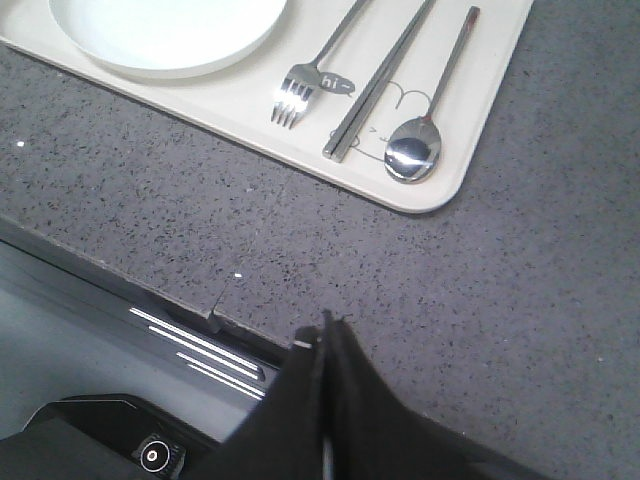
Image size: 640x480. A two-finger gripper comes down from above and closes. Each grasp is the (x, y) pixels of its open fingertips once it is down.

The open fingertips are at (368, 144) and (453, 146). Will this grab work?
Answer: Yes

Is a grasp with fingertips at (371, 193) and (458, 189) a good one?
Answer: No

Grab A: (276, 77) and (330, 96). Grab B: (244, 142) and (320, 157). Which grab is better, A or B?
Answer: A

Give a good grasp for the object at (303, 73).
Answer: [[282, 70], [331, 98]]

